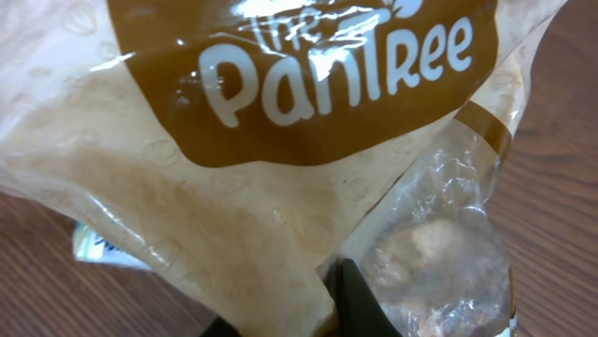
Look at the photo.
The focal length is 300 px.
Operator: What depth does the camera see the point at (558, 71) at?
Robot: 23.1 cm
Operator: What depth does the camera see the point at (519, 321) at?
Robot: 17.1 cm
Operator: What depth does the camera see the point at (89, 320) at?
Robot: 14.8 cm
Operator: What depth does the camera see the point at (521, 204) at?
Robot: 19.3 cm
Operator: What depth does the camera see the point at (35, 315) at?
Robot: 14.6 cm
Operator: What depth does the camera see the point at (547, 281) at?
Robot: 18.0 cm
